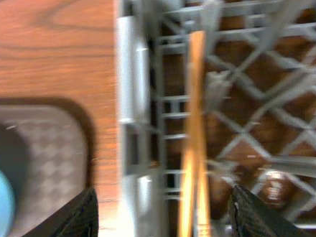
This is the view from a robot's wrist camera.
the wooden chopsticks at (194, 137) forward separation from fingertips along the gripper's pointing direction	7cm
the wooden chopsticks at (194, 137) left/right of gripper	right
